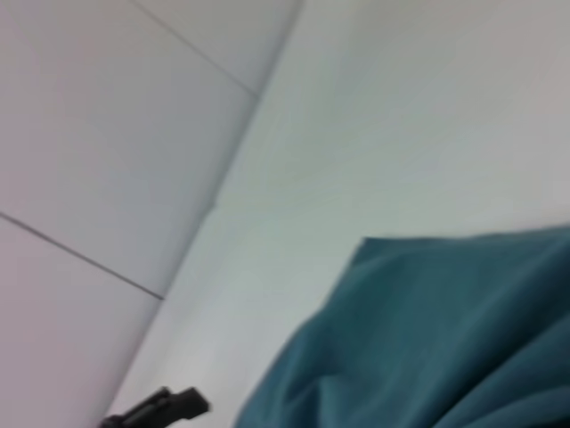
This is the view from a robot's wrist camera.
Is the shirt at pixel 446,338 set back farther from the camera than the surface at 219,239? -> No.
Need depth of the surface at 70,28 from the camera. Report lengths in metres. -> 0.776
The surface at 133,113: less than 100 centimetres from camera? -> Yes.
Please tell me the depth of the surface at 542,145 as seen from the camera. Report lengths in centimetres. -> 34.8
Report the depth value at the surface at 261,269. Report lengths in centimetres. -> 58.5
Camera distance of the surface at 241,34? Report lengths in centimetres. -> 94.3
